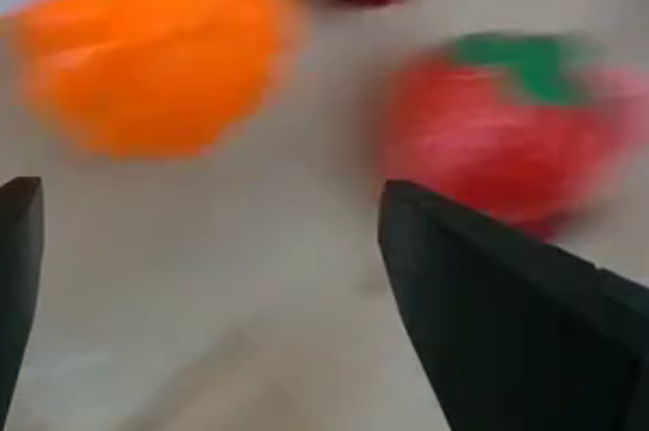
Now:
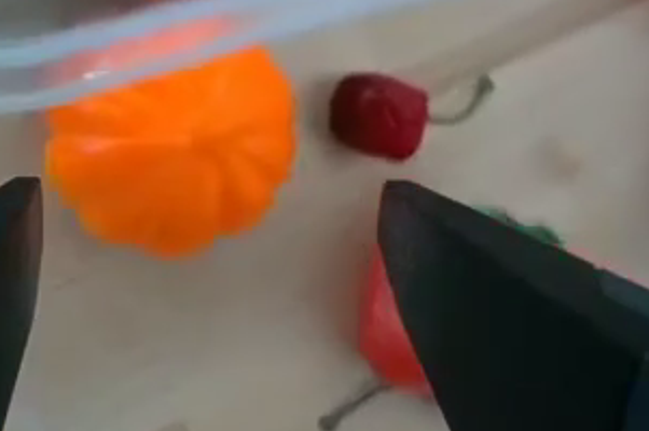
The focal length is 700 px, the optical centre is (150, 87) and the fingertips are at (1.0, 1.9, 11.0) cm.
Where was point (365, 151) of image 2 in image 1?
[363, 3]
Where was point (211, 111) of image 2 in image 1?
out of view
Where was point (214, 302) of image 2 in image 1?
[243, 192]
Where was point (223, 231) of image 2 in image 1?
[227, 117]
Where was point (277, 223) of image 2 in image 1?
[286, 95]
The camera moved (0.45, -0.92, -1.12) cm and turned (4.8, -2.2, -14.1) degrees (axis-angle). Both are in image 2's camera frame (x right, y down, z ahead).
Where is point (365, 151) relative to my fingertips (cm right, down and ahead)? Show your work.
Match in image 1: (363, 3)
Lens distortion: small
Corrected for the turn = (363, 3) rotated by (-4.8, 2.2, 14.1) degrees = (399, 119)
Parallax in x = 399 - 365 = 34 px
Pixels from centre = 399 - 150 = 249 px
Depth = (focal length * move right - pixels from centre * move ahead) / parallax = (700 * 0.45 - 249 * (-1.12)) / 34 = (315 - (-278.88)) / 34 = 593.88 / 34 = 17.5 cm
Right of the camera = (x - centre x) * depth / focal length = (365 - 150) * 17.5 / 700 = 5.4 cm
Down from the camera = (y - centre y) * depth / focal length = (151 - 87) * 17.5 / 700 = 1.6 cm
Offset = (right, down, depth) - fingertips = (5.4, 1.6, 17.5) - (1.0, 1.9, 11.0) = (4.4, -0.3, 6.5) cm
Would closing now pinch that exact spot? no
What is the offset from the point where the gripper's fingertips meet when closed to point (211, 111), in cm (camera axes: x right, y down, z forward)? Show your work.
Match in image 1: out of view, so can't triangulate
Estimated depth ~ 13.0 cm
Right of the camera = (x - centre x) * depth / focal length = (211 - 150) * 13.0 / 700 = 1.1 cm
Down from the camera = (y - centre y) * depth / focal length = (111 - 87) * 13.0 / 700 = 0.4 cm
Offset = (right, down, depth) - fingertips = (1.1, 0.4, 13.0) - (1.0, 1.9, 11.0) = (0.1, -1.5, 2.0) cm
Would closing now pinch that exact spot? no
